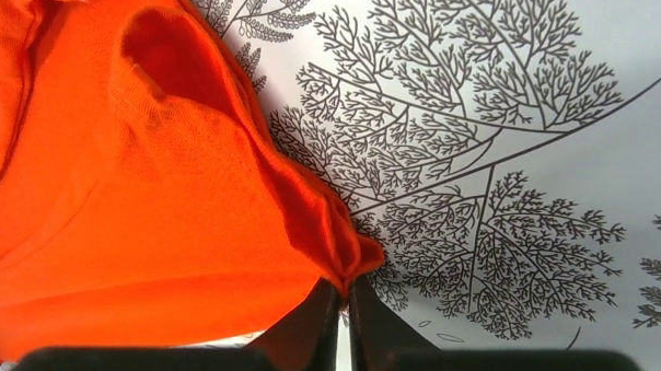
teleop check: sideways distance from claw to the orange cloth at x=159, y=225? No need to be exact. 0.07 m left.
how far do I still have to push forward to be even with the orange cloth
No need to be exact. 0.03 m.
